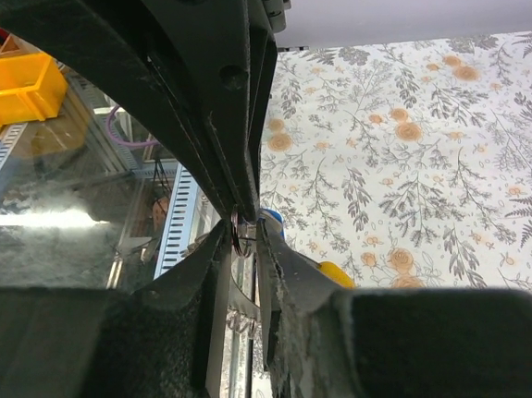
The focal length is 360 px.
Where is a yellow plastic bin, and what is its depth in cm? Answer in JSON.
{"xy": [17, 93], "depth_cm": 64.3}
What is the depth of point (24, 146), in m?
0.68
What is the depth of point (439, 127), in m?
0.56
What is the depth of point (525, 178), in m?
0.49
